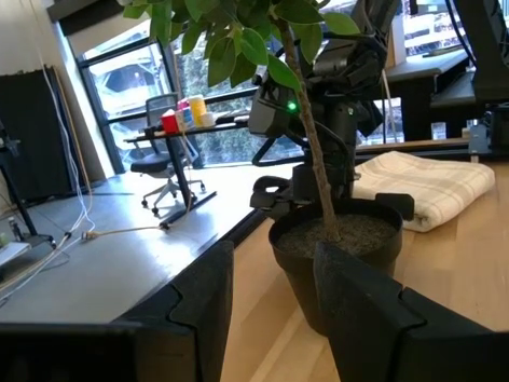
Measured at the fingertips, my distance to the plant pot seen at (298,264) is 185 millimeters.
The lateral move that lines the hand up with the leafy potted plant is 15 millimeters to the left.
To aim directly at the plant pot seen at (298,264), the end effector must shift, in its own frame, down.
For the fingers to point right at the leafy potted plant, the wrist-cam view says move up.
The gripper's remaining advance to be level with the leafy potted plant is 139 millimeters.
